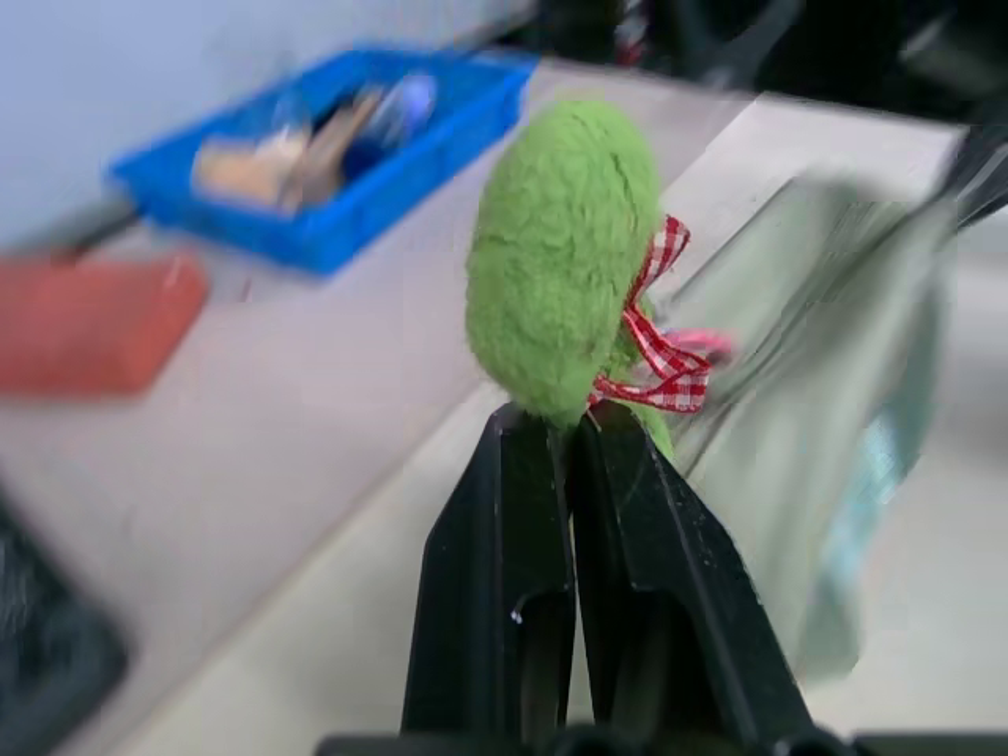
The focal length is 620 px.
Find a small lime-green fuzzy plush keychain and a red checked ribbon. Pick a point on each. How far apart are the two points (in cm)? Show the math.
Small lime-green fuzzy plush keychain: pixel (572, 243), depth ≈ 7.4 cm
Red checked ribbon: pixel (673, 369), depth ≈ 11.5 cm
Gap in the image plane ≈ 2.7 cm
Depth gap = 11.5 - 7.4 = 4.1 cm
Distance = √(gap in the image plane² + depth gap²) = √(2.7² + 4.1²) = 4.9 cm
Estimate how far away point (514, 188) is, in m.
0.076
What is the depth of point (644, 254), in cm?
8.2
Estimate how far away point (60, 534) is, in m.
0.332
